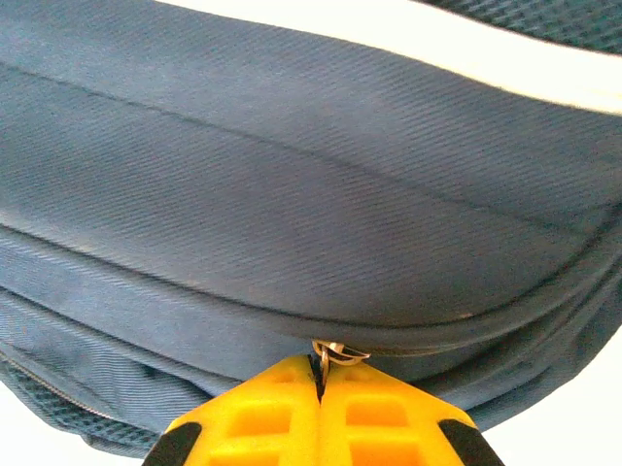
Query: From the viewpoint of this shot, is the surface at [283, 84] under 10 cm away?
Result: Yep
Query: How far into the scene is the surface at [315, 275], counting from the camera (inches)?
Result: 3.3 in
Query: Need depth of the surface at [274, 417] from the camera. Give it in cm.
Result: 7.1 cm
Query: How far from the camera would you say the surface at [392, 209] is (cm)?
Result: 7.7 cm
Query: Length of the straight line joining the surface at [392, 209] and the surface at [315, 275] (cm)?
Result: 2.2 cm
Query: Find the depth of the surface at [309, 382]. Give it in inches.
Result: 3.0 in
